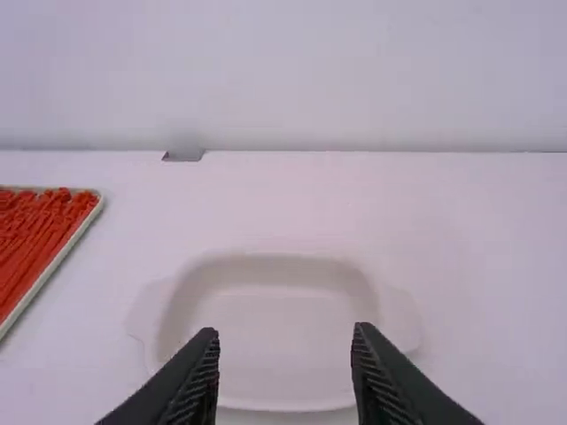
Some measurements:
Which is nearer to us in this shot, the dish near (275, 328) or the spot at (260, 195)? The dish near (275, 328) sits closer.
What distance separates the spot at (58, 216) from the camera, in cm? The depth is 44.0cm.
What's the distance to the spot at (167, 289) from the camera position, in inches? I'd say 12.2in.
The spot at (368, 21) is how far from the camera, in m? The camera is 0.442m from the spot at (368, 21).
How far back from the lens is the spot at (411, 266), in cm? The camera is 36.7cm from the spot at (411, 266).
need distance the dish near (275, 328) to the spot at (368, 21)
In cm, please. Best guess: 39.1cm.
